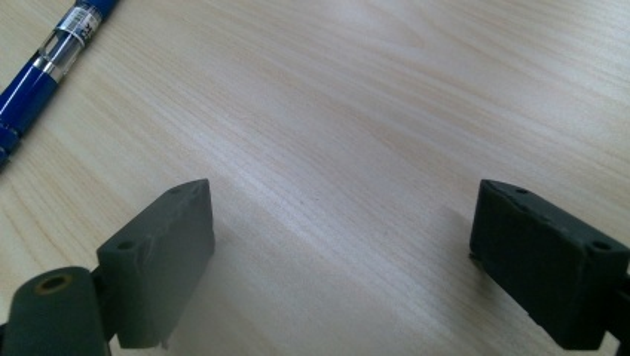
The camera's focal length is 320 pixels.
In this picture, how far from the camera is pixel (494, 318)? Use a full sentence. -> Pixel (494, 318) lies at roughly 3.8 in from the camera.
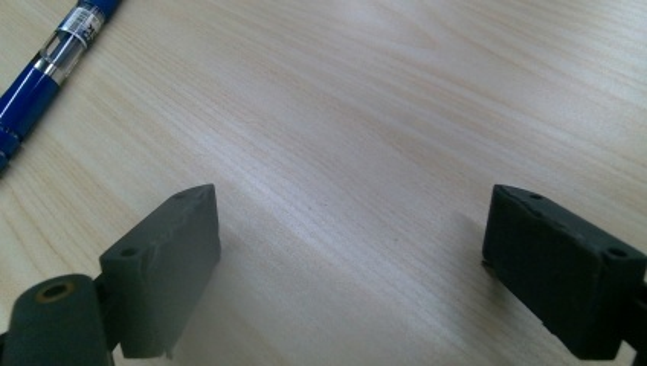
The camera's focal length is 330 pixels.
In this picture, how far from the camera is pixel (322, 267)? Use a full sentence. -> Pixel (322, 267) lies at roughly 4.1 in from the camera.
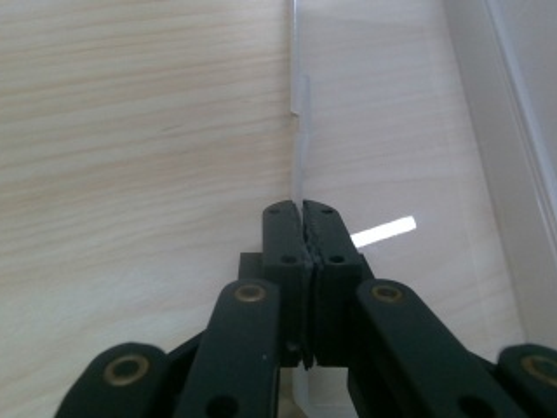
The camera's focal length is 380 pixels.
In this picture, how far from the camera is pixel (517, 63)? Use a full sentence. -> Pixel (517, 63) lies at roughly 6.0 in from the camera.
